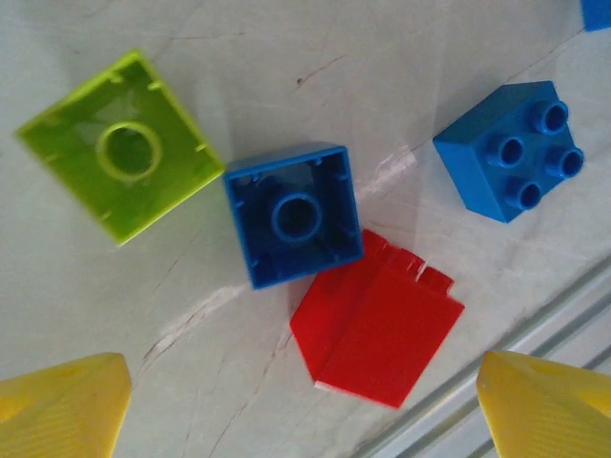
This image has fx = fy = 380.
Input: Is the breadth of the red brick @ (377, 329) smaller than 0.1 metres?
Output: yes
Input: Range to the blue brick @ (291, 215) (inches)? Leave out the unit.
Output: 4
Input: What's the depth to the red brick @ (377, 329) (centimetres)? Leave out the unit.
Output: 10
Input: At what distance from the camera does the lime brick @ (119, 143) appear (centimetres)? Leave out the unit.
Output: 9
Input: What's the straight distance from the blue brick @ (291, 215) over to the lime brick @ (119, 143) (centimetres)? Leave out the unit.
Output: 5
